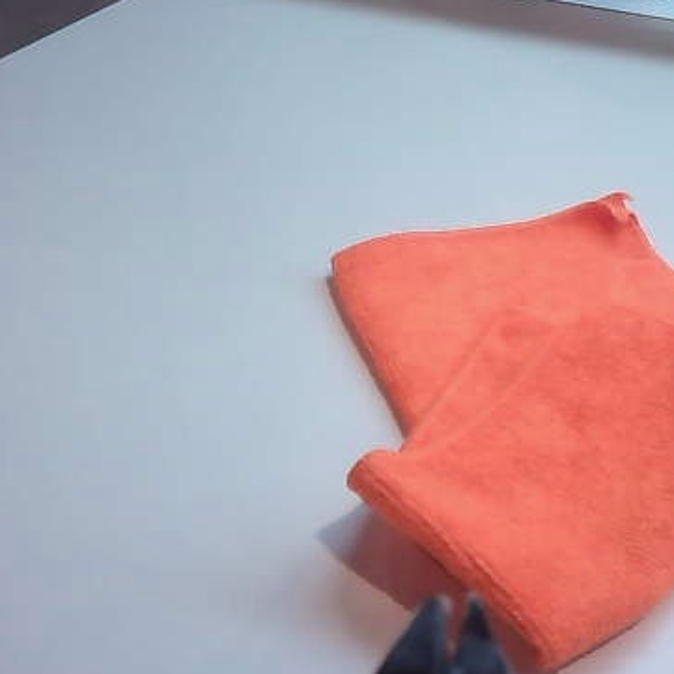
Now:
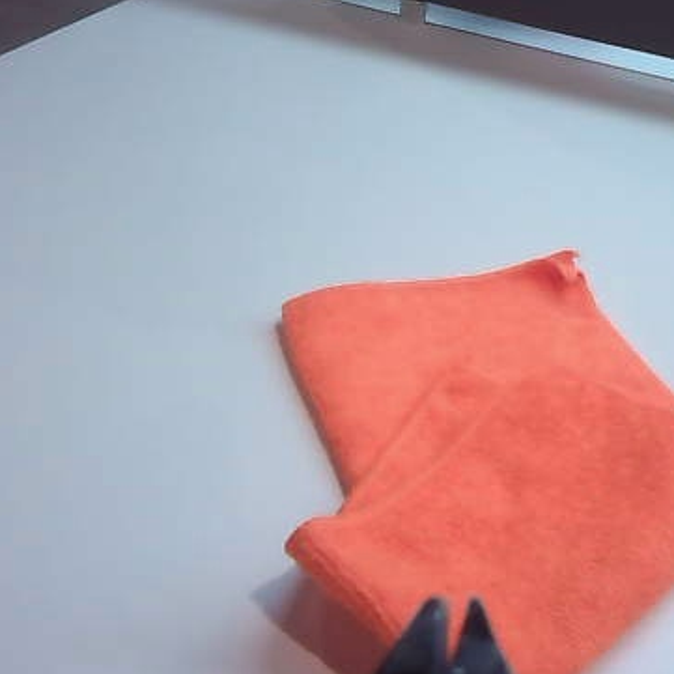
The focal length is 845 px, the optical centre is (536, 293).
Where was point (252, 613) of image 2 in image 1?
[318, 552]
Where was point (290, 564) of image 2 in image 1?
[353, 500]
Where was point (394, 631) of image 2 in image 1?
[461, 561]
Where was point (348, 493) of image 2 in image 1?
[407, 434]
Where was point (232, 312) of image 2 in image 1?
[281, 267]
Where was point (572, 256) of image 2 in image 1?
[622, 198]
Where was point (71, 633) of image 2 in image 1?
[136, 577]
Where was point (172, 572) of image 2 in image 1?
[235, 515]
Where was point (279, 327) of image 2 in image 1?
[329, 279]
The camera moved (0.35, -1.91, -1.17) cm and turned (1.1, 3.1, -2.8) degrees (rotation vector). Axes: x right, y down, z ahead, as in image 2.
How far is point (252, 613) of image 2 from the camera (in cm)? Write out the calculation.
In image 1: (318, 552)
Lens distortion: small
Without the rotation = (318, 552) rotated by (-1.1, -3.1, 2.8) degrees = (254, 562)
Disparity in y = 562 - 613 = -51 px
Pixels from centre = 562 - 293 = 269 px
Depth = (focal length * move down - pixels from centre * move ahead) / disparity = (845 * (-1.91) - 269 * (-1.17)) / (-51) = (-1613.95 - (-314.73)) / (-51) = -1299.22 / (-51) = 25.5 cm
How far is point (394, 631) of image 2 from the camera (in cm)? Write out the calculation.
In image 1: (461, 561)
Lens distortion: small
Without the rotation = (461, 561) rotated by (-1.1, -3.1, 2.8) degrees = (400, 576)
Disparity in y = 576 - 631 = -55 px
Pixels from centre = 576 - 293 = 283 px
Depth = (focal length * move down - pixels from centre * move ahead) / disparity = (845 * (-1.91) - 283 * (-1.17)) / (-55) = (-1613.95 - (-331.11)) / (-55) = -1282.84 / (-55) = 23.3 cm
